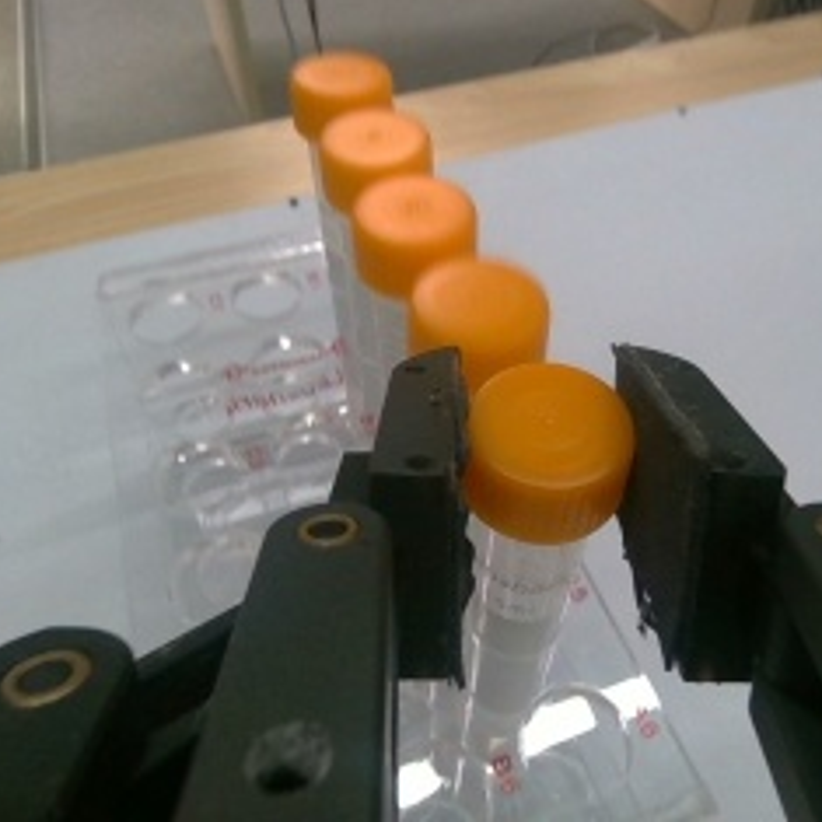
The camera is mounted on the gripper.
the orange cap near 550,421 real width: 2 cm
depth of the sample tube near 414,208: 12 cm
